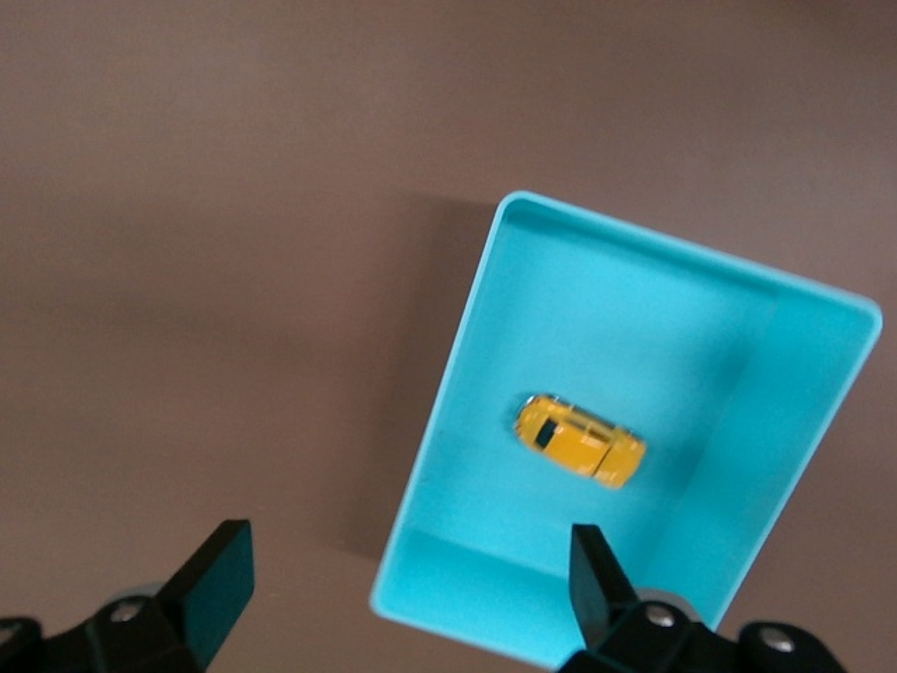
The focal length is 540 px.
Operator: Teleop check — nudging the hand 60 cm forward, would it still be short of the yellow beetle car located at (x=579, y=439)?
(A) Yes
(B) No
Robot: (B) No
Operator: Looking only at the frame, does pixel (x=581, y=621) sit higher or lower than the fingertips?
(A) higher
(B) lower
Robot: (B) lower
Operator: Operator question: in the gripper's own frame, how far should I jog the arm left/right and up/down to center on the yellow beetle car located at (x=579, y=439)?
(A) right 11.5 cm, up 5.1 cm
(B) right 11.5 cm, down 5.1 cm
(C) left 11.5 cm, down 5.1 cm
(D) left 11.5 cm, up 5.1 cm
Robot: (B) right 11.5 cm, down 5.1 cm
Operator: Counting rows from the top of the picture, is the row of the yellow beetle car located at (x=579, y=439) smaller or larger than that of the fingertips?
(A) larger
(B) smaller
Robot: (B) smaller
